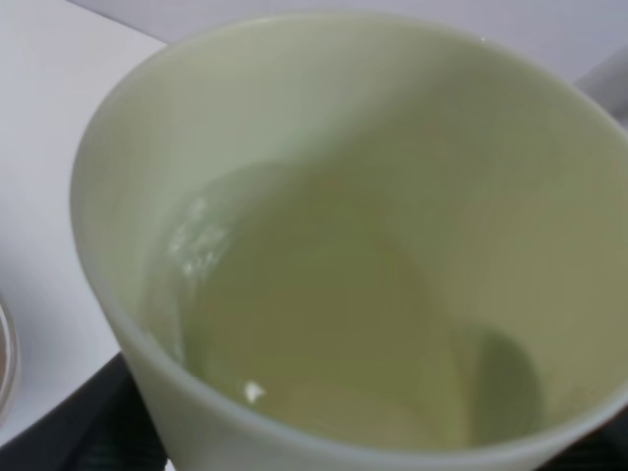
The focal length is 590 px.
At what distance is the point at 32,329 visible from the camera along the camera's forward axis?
0.857 feet

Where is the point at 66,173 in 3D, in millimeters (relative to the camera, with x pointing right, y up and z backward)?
(-122, 33, -297)

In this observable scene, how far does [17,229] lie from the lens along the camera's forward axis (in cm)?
27.4

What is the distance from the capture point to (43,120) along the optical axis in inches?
11.88

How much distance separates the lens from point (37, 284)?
26.9 cm

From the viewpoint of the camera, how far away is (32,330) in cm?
26.1

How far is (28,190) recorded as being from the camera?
0.283 m

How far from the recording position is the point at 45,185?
0.289m

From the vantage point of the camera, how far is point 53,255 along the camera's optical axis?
0.912 feet

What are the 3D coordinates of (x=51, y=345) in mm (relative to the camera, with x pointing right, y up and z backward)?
(-114, -47, -262)

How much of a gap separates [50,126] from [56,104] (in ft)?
0.047

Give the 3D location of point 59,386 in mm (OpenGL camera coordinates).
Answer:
(-109, -63, -258)

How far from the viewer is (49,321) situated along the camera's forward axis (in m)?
0.266

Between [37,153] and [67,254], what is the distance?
5.4cm
